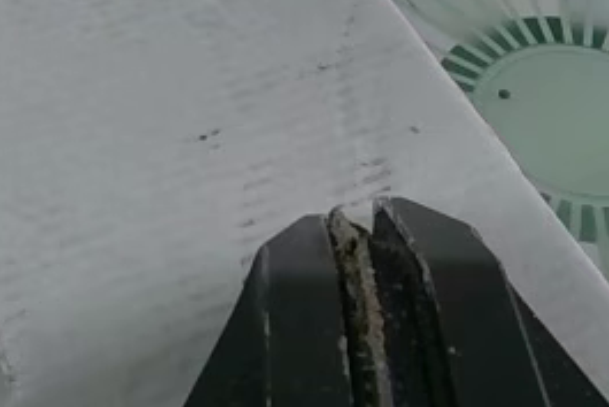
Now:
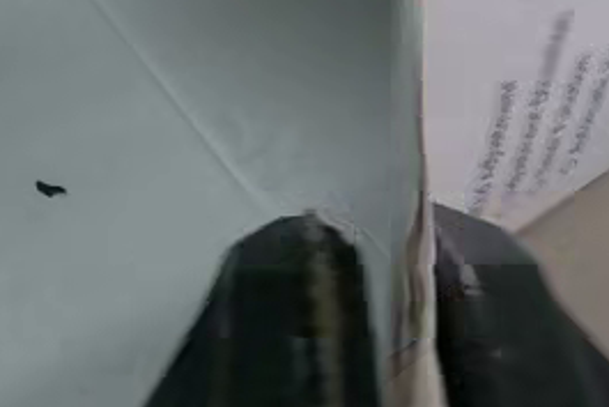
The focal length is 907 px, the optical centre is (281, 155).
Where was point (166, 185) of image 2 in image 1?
out of view
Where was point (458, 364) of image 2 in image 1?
on the gripper
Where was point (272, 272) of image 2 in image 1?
on the gripper
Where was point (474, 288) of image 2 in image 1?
on the gripper
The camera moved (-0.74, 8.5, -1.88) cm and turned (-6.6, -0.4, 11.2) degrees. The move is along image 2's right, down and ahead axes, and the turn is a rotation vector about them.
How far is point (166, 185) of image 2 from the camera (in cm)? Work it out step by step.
In image 1: out of view, so can't triangulate
Estimated depth ≈ 16.1 cm
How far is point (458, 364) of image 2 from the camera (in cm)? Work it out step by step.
In image 1: it moves with the camera, so can't triangulate
Estimated depth ≈ 6.9 cm
